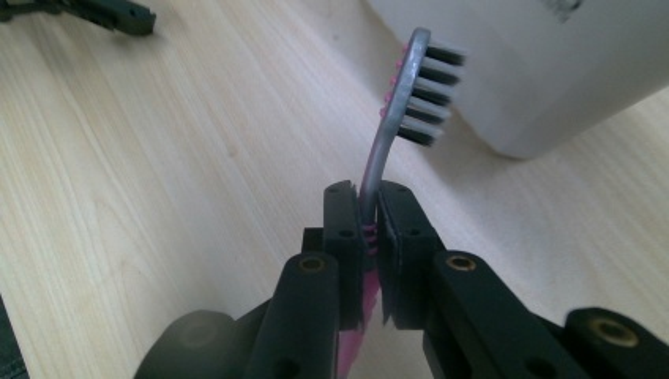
How much distance separates the camera from the spot at pixel x=324, y=84? Give it in inches. Just the number.
7.3
How far apart are the spot at pixel x=43, y=210 and the spot at pixel x=436, y=250 in real space, point to point? Give it in inches. Just the number.
8.8
Which of the spot at pixel x=436, y=250 and the spot at pixel x=231, y=68 is at the greater distance from the camera?
spot at pixel x=231, y=68
How far are the spot at pixel x=409, y=22 and the spot at pixel x=231, y=68 from each other? Give it in inches. Just the number.
4.0
Which is more close to camera, the spot at pixel x=43, y=210 or the spot at pixel x=376, y=187?
spot at pixel x=376, y=187
